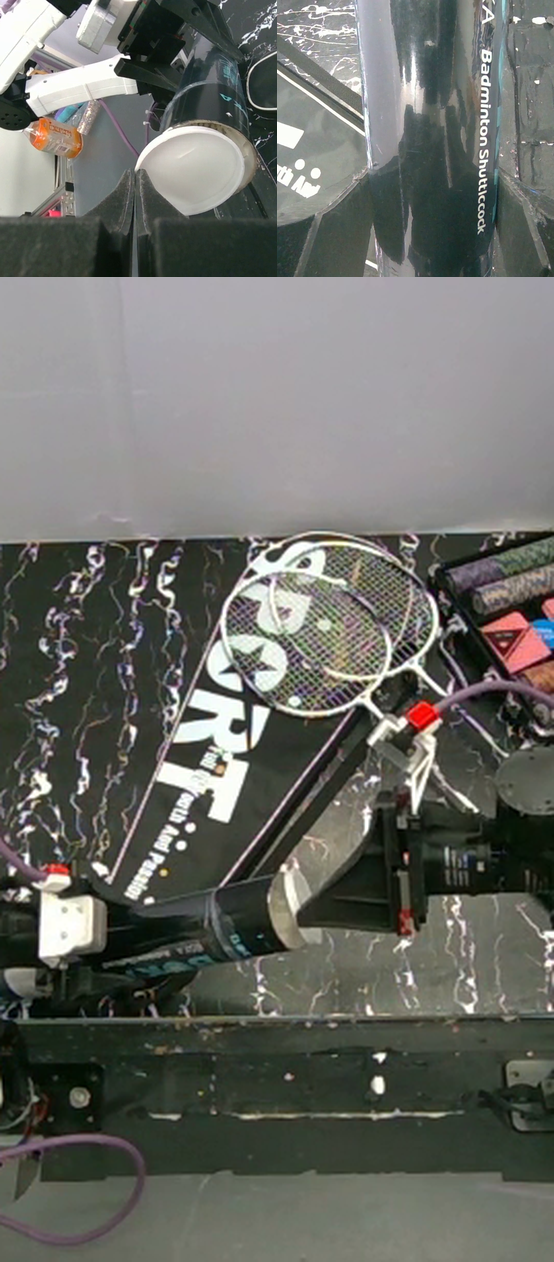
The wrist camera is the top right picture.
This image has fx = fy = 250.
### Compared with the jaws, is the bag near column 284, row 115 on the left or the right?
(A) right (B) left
B

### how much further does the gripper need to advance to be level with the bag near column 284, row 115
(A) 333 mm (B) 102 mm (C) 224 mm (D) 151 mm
D

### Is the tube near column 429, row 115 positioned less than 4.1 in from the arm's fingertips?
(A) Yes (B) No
A

